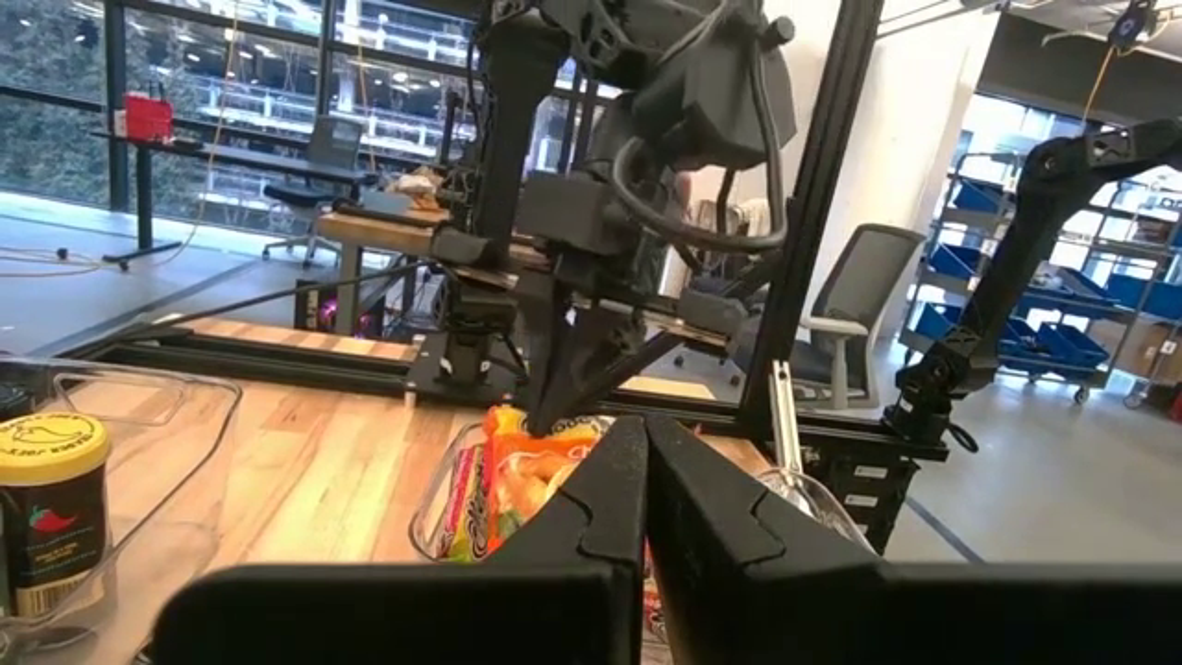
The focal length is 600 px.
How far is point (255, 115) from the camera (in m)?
3.946
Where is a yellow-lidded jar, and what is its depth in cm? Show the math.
Position in the image: (56, 444)
Edges: (55, 412), (55, 608)
Apparent size = 608 - 412 = 196 px
Actual size ~ 9.9 cm
Distance from the camera = focal length * actual size / apparent size = 600 * 9.9 / 196 = 30.3 cm
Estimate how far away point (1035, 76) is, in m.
3.977
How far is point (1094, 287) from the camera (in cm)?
400.8
